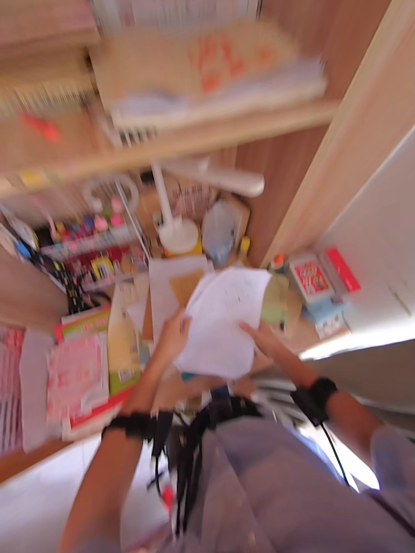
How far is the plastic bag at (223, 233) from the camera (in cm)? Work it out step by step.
Opposite edges: (229, 204), (212, 262)
Actual size ~ 20.8 cm
Size in pixels = sqrt((229 - 212)**2 + (262 - 204)**2) = 60 px
Focal length ~ 200 px
Distance from the camera = focal length * actual size / size in pixels = 200 * 20.8 / 60 = 69.3 cm
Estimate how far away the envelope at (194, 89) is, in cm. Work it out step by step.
Opposite edges: (101, 102), (320, 59)
Actual size ~ 28.7 cm
Size in pixels = sqrt((320 - 101)**2 + (102 - 59)**2) = 223 px
Distance from the camera = focal length * actual size / size in pixels = 200 * 28.7 / 223 = 25.7 cm
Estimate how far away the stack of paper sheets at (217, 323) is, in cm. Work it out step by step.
Opposite edges: (233, 266), (210, 376)
Actual size ~ 26.8 cm
Size in pixels = sqrt((233 - 210)**2 + (376 - 266)**2) = 112 px
Distance from the camera = focal length * actual size / size in pixels = 200 * 26.8 / 112 = 47.9 cm
